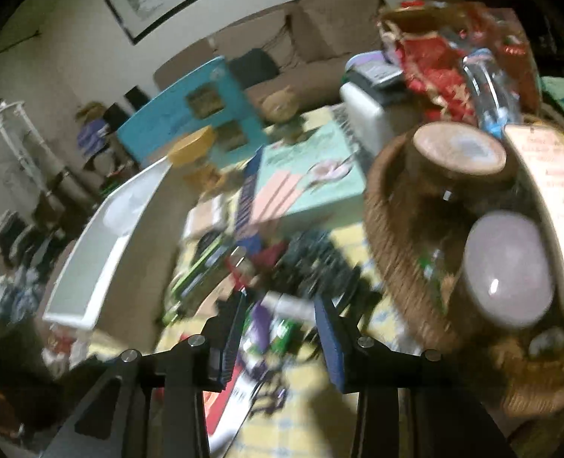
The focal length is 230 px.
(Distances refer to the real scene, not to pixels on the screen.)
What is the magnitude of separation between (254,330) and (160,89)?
1902mm

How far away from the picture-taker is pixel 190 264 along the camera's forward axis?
32.9 cm

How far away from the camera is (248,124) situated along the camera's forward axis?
0.430 metres

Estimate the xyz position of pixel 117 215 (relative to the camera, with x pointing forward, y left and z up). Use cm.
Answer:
(46.7, 40.9, 3.6)

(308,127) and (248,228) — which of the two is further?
(308,127)

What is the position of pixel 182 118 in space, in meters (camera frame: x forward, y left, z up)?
(0.403, 0.201, 0.227)

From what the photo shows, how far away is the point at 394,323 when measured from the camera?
166mm

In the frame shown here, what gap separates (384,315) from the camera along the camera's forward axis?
0.577 ft

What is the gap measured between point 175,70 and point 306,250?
69.11 inches

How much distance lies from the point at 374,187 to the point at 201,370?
18.4 centimetres

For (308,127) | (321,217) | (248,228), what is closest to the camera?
(321,217)

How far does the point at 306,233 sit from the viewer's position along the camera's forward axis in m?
0.245

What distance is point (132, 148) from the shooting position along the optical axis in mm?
438

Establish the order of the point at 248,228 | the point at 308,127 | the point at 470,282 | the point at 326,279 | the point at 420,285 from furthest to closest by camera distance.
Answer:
the point at 308,127 > the point at 248,228 > the point at 326,279 > the point at 420,285 > the point at 470,282

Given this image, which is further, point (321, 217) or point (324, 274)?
point (321, 217)

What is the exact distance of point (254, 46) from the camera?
1073 mm

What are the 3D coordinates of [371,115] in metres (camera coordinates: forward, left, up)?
(0.251, -0.113, 0.144)

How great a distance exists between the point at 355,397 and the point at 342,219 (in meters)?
0.183

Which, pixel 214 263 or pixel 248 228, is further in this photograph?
pixel 248 228

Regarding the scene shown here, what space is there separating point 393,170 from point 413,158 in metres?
0.069

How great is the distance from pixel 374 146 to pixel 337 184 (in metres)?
0.099

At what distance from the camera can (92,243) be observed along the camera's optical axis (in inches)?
17.36

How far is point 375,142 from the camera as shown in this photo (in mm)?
276
